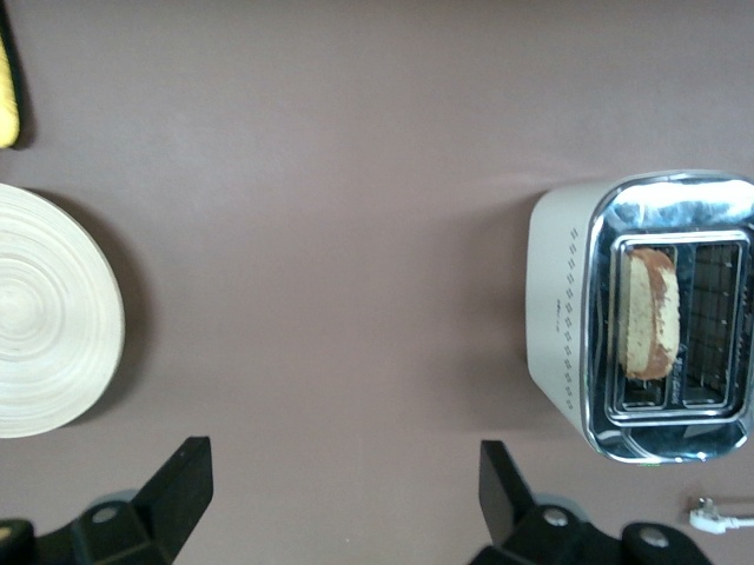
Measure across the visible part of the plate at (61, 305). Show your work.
Physical span ≈ 26.1 cm
Edges: (62, 211), (62, 425)
Span in pixels = 425 - 211 = 214 px
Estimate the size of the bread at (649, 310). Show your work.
Physical span ≈ 10.6 cm
Edges: (649, 248), (649, 379)
Span in pixels = 379 - 248 = 131 px
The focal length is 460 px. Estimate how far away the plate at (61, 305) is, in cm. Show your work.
Depth = focal length * physical span / span in pixels = 460 * 26.1 / 214 = 56.1 cm
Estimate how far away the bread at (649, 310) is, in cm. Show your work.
Depth = focal length * physical span / span in pixels = 460 * 10.6 / 131 = 37.2 cm
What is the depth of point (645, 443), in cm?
38.5
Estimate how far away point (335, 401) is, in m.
0.571
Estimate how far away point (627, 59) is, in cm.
50.8
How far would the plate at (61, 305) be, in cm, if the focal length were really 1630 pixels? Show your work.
Depth = focal length * physical span / span in pixels = 1630 * 26.1 / 214 = 198.8 cm
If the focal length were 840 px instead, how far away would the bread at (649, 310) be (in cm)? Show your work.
Depth = focal length * physical span / span in pixels = 840 * 10.6 / 131 = 68.0 cm
